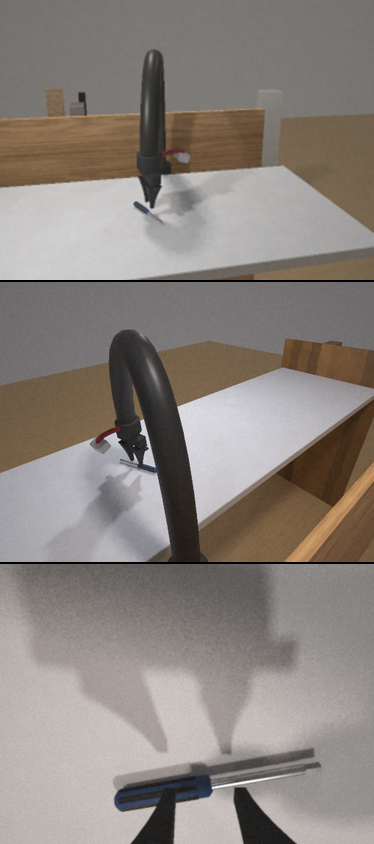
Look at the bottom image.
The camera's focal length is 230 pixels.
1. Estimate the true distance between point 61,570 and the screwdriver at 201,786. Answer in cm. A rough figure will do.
Looks like 15 centimeters.
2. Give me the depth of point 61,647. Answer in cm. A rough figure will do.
About 14 centimeters from the camera.
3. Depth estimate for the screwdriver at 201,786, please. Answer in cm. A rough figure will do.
Roughly 15 centimeters.
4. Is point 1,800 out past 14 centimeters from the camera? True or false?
True
